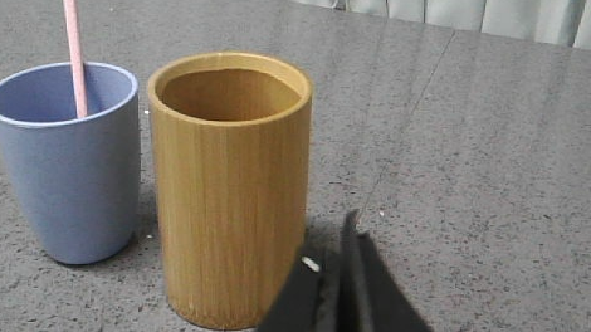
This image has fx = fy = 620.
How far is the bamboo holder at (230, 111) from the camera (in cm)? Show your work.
Actual span: about 15.0 cm
Edges: (226, 51), (249, 326)
Span in pixels = sqrt((249 - 226)^2 + (326 - 51)^2) = 276 px
Distance = focal length * actual span / span in pixels = 620 * 15.0 / 276 = 33.7 cm
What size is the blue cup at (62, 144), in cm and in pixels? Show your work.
Actual span: about 12.0 cm
Edges: (60, 63), (65, 263)
Span in pixels = sqrt((65 - 60)^2 + (263 - 63)^2) = 200 px
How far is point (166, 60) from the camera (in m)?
0.650
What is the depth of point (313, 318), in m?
0.085
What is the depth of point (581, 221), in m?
0.440
